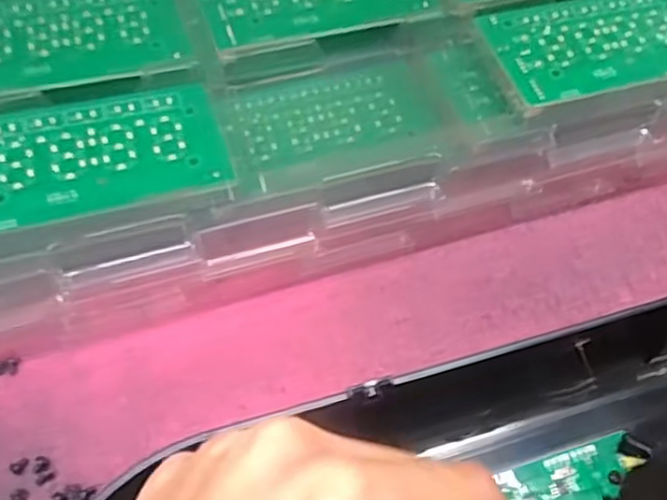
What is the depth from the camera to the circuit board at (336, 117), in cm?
31.2
